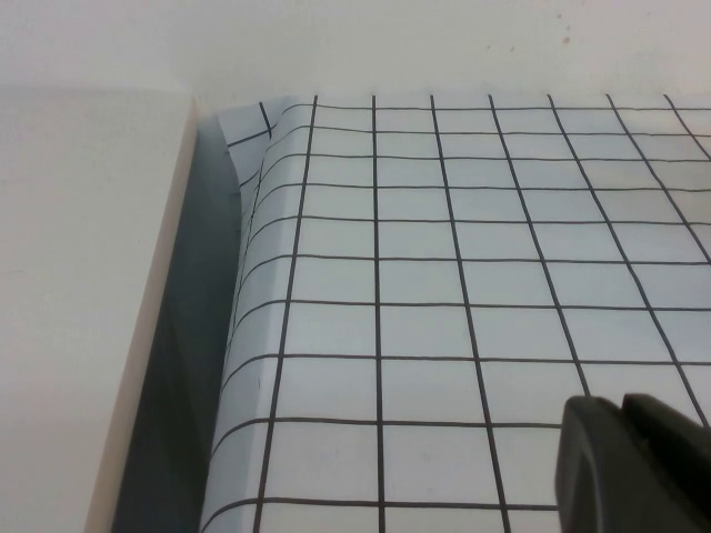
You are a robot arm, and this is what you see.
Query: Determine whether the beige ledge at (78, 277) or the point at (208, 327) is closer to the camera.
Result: Of the beige ledge at (78, 277) and the point at (208, 327), the shallower in depth is the beige ledge at (78, 277).
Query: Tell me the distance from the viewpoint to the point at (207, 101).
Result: As far as I can tell, the point at (207, 101) is 50.2 cm from the camera.
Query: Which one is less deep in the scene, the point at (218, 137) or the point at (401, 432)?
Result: Measured from the camera, the closer of the point at (218, 137) and the point at (401, 432) is the point at (401, 432).
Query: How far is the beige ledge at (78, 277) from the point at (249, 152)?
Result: In the real scene, the beige ledge at (78, 277) and the point at (249, 152) are separated by 17.8 cm, point to point.
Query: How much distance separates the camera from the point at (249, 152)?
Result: The distance between the camera and the point at (249, 152) comes out to 49.6 cm.
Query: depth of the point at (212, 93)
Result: The point at (212, 93) sits 49.8 cm from the camera.
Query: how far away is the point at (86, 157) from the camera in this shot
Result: From the lens, the point at (86, 157) is about 44.8 cm away.
